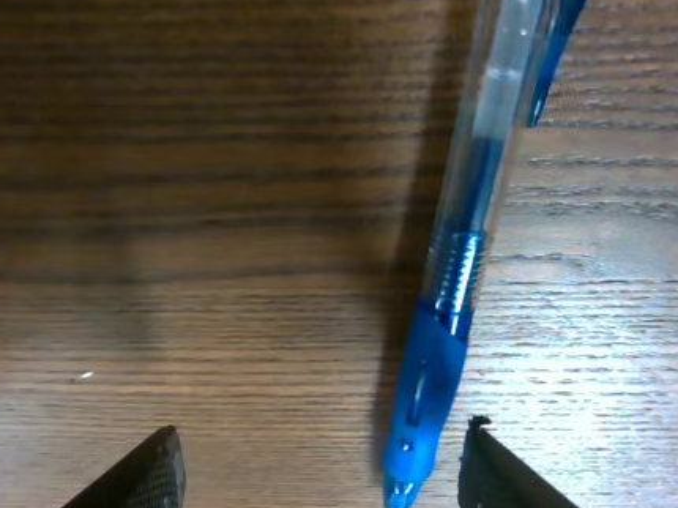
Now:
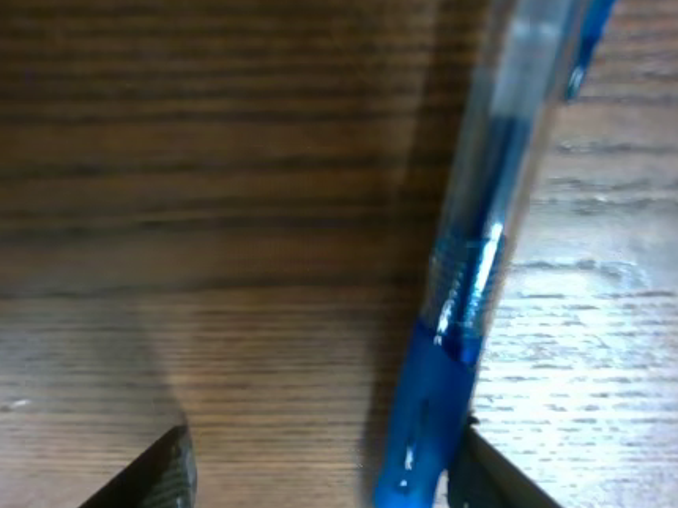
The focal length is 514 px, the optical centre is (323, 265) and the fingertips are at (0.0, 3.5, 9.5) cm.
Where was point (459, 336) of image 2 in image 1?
[452, 310]
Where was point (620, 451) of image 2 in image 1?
[593, 422]
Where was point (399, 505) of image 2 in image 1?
[405, 460]
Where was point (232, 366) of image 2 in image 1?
[265, 343]
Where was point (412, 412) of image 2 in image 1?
[414, 380]
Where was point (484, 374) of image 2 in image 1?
[475, 351]
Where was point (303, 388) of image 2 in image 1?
[323, 363]
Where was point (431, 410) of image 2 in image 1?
[431, 377]
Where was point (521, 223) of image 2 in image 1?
[499, 221]
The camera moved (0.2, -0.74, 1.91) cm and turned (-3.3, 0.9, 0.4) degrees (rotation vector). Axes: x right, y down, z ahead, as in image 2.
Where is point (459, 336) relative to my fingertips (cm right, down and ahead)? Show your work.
Same point in image 1: (452, 310)
Lens distortion: small
With the camera's turn undone = (452, 310) rotated by (3.3, -0.9, -0.4) degrees = (443, 279)
Parallax in y = 279 - 336 = -57 px
Pixels from centre = 279 - 265 = 14 px
Depth = (focal length × move down - pixels from centre × move ahead) / parallax = (514 × (-0.74) - 14 × 1.91) / (-57) = (-380.36 - 26.74) / (-57) = -407.1 / (-57) = 7.1 cm
Right of the camera = (x - centre x) × depth / focal length = (459 - 323) × 7.1 / 514 = 1.9 cm
Down from the camera = (y - centre y) × depth / focal length = (336 - 265) × 7.1 / 514 = 1.0 cm
From the fingertips = (right, down, depth) - fingertips = (1.9, 1.0, 7.1) - (0.0, 3.5, 9.5) = (1.9, -2.5, -2.4) cm
Between the fingers? no
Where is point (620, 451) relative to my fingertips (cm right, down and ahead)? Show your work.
Same point in image 1: (593, 422)
Lens distortion: small
With the camera's turn undone = (593, 422) rotated by (3.3, -0.9, -0.4) degrees = (580, 387)
Parallax in y = 387 - 451 = -64 px
Pixels from centre = 387 - 265 = 122 px
Depth = (focal length × move down - pixels from centre × move ahead) / parallax = (514 × (-0.74) - 122 × 1.91) / (-64) = (-380.36 - 233.02) / (-64) = -613.38 / (-64) = 9.6 cm
Right of the camera = (x - centre x) × depth / focal length = (620 - 323) × 9.6 / 514 = 5.5 cm
Down from the camera = (y - centre y) × depth / focal length = (451 - 265) × 9.6 / 514 = 3.5 cm
From the fingertips = (right, down, depth) - fingertips = (5.5, 3.5, 9.6) - (0.0, 3.5, 9.5) = (5.5, 0.0, 0.1) cm
Between the fingers? no
